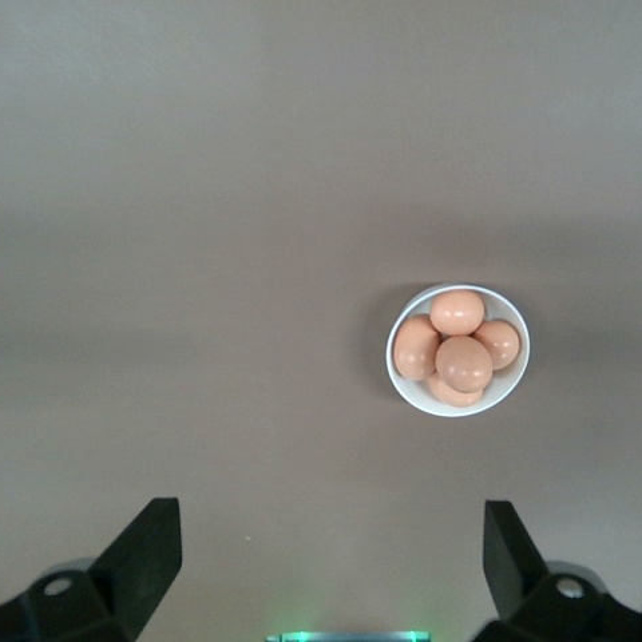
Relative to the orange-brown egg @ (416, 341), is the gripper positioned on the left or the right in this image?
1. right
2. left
2

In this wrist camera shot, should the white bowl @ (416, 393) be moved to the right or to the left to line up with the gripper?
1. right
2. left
2

